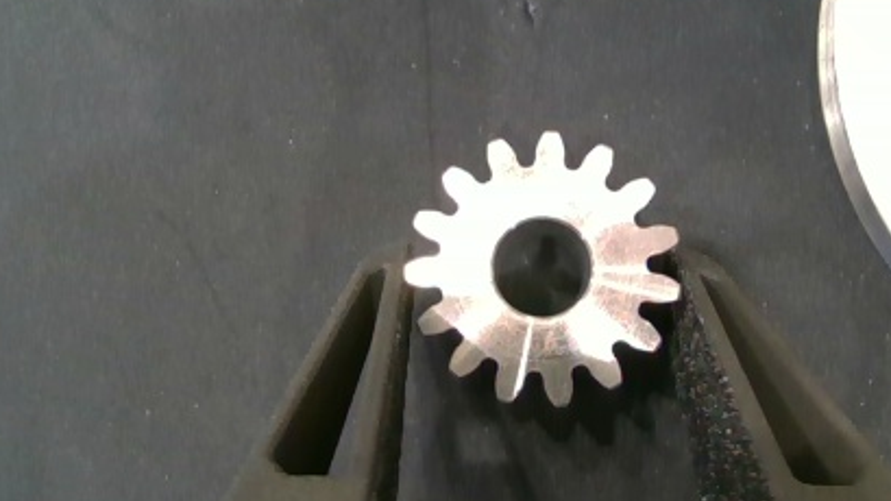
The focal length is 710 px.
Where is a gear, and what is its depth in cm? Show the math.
Pixel: (543, 221)
Endpoints: (488, 160), (599, 382)
Size in the image = sqrt((599 - 488)**2 + (382 - 160)**2) = 248 px
Physical size ~ 4.0 cm
Distance = focal length * physical size / size in the image = 710 * 4.0 / 248 = 11.5 cm
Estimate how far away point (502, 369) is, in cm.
11.1
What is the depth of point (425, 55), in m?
0.137
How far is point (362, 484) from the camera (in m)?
0.074
